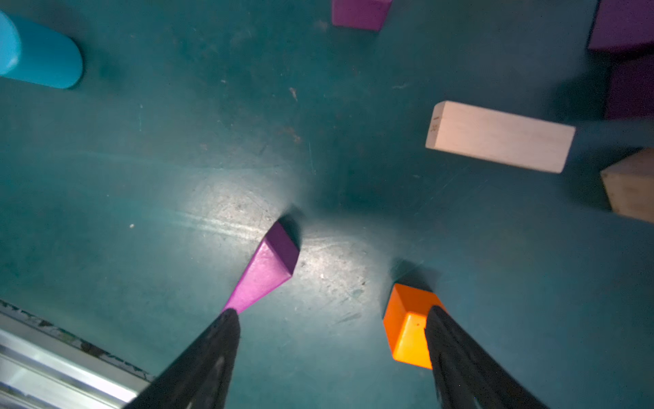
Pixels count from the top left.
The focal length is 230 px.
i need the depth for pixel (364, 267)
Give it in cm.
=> About 15.7 cm
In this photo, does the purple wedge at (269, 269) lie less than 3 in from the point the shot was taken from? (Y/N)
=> N
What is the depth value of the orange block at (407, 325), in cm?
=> About 13.0 cm
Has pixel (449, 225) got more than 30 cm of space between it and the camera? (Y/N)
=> N
